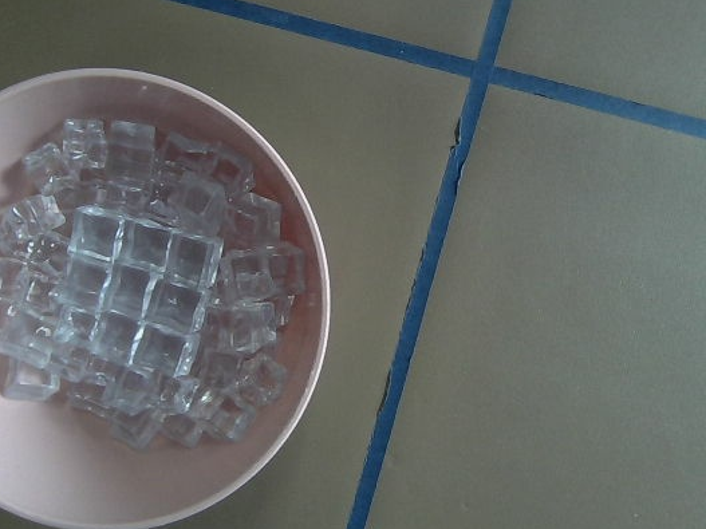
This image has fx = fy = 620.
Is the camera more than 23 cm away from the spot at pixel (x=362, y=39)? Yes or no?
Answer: Yes.
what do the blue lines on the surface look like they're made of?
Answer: They look like strips of blue adhesive tape.
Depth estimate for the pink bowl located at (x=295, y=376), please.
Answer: 30.1 cm.
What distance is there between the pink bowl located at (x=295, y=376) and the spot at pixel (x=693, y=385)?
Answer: 22.8 cm.
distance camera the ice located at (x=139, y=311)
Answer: 31.0 cm.
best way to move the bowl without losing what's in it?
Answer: keep it level and move slowly
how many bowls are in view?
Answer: just one
